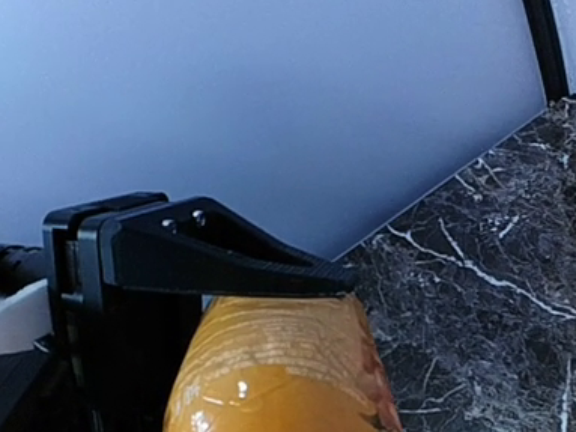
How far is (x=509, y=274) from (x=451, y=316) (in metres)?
0.079

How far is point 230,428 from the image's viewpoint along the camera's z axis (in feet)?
0.343

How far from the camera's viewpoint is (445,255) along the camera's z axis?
57.9cm

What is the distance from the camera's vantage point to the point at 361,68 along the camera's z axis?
0.616m

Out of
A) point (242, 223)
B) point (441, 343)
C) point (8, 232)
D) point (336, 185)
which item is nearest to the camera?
point (242, 223)

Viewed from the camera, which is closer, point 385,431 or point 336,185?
point 385,431

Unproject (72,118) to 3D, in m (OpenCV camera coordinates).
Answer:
(-0.229, -0.108, 0.514)

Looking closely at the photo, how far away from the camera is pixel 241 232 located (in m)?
0.176

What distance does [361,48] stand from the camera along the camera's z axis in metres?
0.604

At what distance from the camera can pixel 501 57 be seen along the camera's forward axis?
0.683 meters

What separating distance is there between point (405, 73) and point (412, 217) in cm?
18.8

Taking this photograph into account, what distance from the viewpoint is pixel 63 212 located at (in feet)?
0.539

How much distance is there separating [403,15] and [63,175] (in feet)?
1.461

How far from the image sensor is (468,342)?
18.95 inches

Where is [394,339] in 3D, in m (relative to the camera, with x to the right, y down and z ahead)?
(0.114, 0.130, 0.528)

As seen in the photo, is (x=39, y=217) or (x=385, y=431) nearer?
(x=385, y=431)

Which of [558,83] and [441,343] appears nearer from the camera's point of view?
[441,343]

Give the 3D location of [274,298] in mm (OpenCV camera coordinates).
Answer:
(-4, 25, 155)

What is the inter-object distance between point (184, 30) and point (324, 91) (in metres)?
0.184

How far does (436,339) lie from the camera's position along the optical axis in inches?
19.74

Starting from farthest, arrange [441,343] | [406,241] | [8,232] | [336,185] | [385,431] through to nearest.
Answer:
[336,185] → [406,241] → [8,232] → [441,343] → [385,431]

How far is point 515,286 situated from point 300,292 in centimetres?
42.0

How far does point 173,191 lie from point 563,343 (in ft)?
1.482
